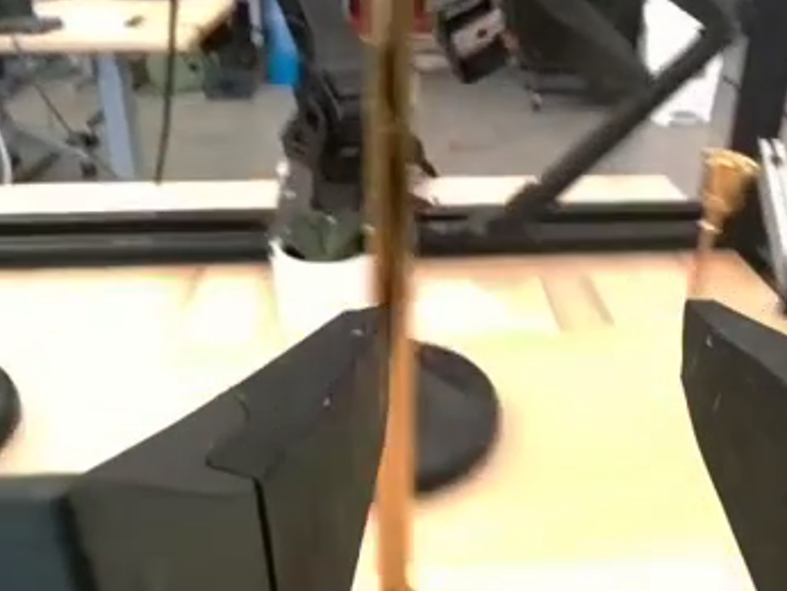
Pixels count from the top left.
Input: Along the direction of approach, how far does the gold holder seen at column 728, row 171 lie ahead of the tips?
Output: The gold holder seen at column 728, row 171 is 31.6 centimetres ahead.
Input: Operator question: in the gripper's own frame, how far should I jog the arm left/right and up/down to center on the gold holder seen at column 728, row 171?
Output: Move the gripper 13.7 centimetres to the right and 7.1 centimetres down.
